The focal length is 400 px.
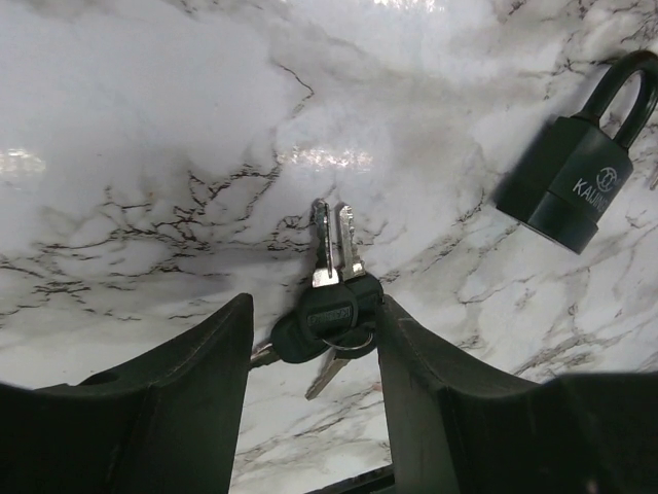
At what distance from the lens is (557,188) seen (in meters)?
0.169

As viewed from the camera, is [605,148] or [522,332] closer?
[605,148]

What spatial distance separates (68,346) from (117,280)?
3.2 centimetres

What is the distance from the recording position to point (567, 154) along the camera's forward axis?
166 millimetres

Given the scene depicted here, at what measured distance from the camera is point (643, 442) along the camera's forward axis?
3.0 cm

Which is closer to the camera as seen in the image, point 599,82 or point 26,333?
point 26,333

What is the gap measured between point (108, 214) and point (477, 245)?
16.5cm

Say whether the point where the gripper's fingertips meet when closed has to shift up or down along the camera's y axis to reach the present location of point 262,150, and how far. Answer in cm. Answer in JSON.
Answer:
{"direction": "up", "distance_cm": 5.3}

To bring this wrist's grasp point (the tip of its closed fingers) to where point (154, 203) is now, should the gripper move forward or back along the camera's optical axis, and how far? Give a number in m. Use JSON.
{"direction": "back", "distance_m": 0.020}

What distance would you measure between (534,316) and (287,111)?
0.220 m

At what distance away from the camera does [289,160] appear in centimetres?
14.0

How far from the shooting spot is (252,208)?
0.144 m

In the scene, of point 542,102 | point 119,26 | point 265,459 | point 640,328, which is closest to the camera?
point 119,26

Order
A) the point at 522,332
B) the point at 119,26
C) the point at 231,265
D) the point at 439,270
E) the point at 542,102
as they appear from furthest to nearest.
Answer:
the point at 522,332 > the point at 439,270 > the point at 542,102 > the point at 231,265 > the point at 119,26

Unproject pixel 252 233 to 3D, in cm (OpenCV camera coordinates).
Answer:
(-2.9, -0.7, 14.9)

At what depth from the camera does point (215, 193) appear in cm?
13.6

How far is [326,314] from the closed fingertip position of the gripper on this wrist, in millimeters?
21

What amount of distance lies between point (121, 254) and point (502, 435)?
0.416ft

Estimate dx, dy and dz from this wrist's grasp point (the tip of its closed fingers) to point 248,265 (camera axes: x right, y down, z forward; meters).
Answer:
(-0.026, -0.014, 0.007)

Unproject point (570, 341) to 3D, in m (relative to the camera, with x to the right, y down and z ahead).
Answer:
(0.185, 0.069, 0.309)

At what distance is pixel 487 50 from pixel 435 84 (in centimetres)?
2.4

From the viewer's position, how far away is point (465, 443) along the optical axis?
2.14 inches

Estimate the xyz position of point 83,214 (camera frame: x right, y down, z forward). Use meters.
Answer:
(-0.076, -0.011, 0.122)

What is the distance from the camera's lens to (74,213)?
12.1 cm

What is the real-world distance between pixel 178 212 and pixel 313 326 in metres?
0.071

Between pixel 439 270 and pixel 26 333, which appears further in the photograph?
pixel 439 270

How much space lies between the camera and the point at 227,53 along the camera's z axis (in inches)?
4.56
